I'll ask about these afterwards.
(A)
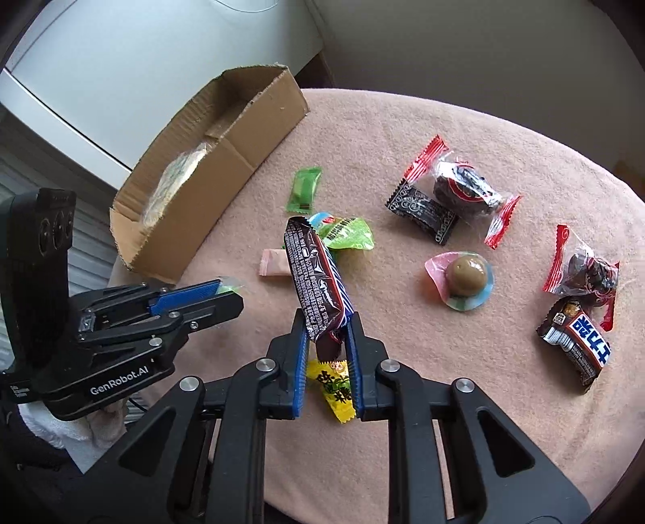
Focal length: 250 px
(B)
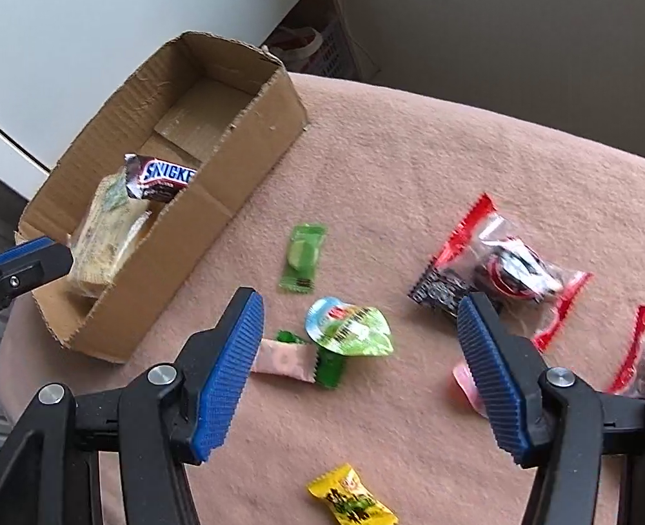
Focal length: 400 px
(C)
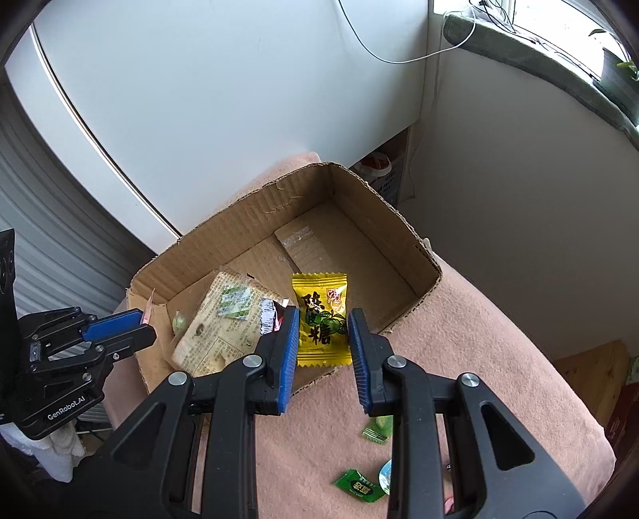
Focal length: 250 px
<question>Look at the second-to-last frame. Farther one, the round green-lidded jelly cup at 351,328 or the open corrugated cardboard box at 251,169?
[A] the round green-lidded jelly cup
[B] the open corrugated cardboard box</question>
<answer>[B]</answer>
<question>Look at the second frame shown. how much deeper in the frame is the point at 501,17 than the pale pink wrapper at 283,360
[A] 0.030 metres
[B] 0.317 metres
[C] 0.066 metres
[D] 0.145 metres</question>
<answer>[B]</answer>
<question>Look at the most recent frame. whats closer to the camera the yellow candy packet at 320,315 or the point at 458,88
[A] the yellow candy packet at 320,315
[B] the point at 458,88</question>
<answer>[A]</answer>
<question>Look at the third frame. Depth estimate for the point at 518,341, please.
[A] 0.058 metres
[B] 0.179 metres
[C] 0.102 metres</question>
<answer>[B]</answer>
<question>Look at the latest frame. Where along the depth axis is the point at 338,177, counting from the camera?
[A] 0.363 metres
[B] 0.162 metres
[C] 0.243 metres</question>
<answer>[C]</answer>
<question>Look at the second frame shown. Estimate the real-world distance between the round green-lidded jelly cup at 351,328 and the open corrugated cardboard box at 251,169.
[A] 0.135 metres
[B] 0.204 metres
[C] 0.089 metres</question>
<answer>[A]</answer>
